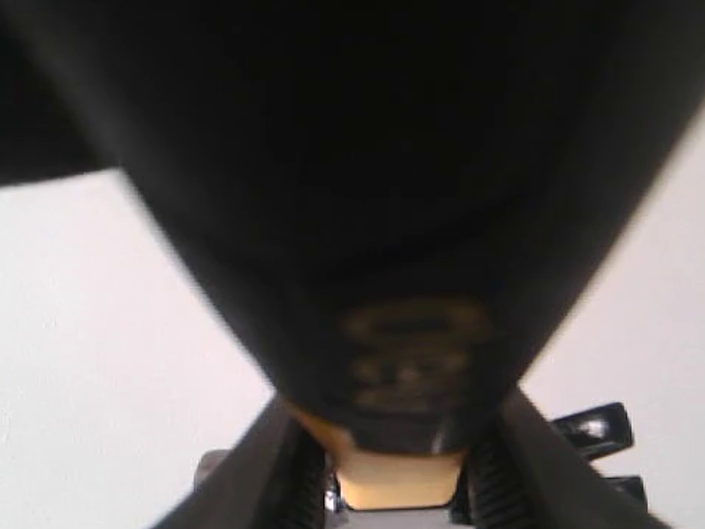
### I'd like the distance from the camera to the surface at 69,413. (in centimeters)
43.7 cm

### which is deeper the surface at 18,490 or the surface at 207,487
the surface at 18,490

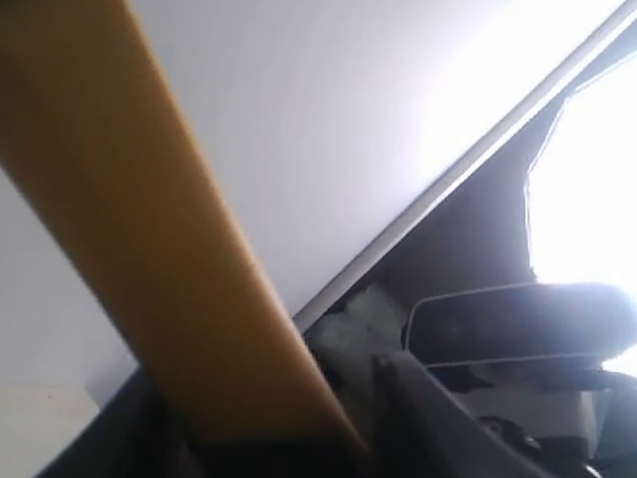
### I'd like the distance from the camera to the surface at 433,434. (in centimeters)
9.0 cm

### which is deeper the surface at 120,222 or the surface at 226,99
the surface at 226,99

